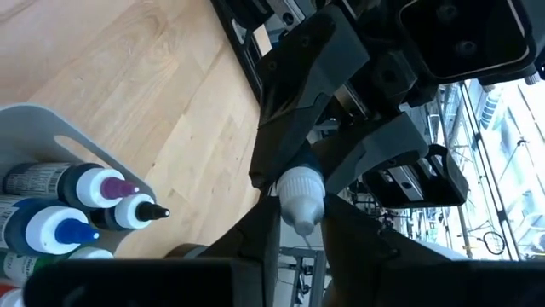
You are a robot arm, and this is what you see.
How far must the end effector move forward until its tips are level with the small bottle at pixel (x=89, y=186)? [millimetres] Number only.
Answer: 63
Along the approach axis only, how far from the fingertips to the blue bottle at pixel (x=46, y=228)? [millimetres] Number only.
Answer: 34
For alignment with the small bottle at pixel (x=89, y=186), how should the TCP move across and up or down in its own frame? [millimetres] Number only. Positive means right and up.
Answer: -130, -25
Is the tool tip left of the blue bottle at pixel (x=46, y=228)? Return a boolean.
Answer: false
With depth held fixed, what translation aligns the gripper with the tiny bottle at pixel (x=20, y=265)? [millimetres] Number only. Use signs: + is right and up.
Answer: -185, -81
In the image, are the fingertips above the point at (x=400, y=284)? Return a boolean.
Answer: true
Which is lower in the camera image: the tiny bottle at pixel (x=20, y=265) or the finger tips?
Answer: the tiny bottle at pixel (x=20, y=265)
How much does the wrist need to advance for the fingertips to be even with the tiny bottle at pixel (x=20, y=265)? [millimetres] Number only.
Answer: 53
